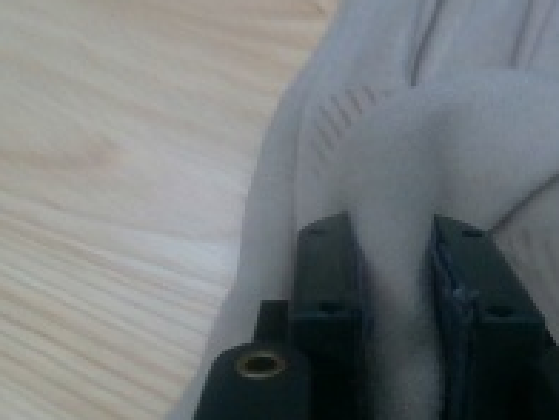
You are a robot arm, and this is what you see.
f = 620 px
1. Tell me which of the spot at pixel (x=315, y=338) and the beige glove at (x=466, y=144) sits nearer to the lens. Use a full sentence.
Of the spot at pixel (x=315, y=338) and the beige glove at (x=466, y=144), the camera is closer to the spot at pixel (x=315, y=338).
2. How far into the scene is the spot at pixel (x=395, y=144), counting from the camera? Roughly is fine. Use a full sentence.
From the viewpoint of this photo, the spot at pixel (x=395, y=144) is 11 centimeters away.
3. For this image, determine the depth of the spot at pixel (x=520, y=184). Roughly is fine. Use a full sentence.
Seen from the camera, the spot at pixel (x=520, y=184) lies at a depth of 10 centimeters.
